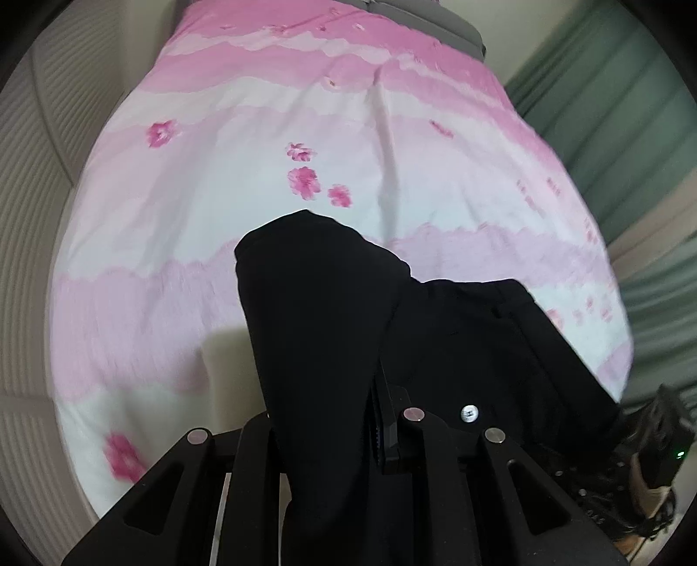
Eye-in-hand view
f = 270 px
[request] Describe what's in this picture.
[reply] A wrist or gripper camera looks over black gripper parts at a piece of black clothing on a bed with pink, white and lilac bedding, with grey-green curtains off to the right.
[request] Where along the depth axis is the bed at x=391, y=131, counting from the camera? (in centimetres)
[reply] 40.1 centimeters
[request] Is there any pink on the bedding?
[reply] Yes, there is.
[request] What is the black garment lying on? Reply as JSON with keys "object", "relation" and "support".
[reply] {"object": "black garment", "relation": "on", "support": "bed"}
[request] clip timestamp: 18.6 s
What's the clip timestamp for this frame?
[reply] 18.6 s
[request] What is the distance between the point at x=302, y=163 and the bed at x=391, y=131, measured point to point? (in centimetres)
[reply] 19.9 centimeters
